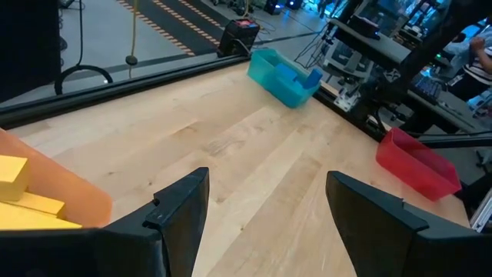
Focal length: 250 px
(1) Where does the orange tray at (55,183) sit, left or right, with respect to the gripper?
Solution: left
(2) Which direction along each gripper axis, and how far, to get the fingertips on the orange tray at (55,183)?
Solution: 8.3 inches to the left, 2.9 inches down, 5.0 inches forward
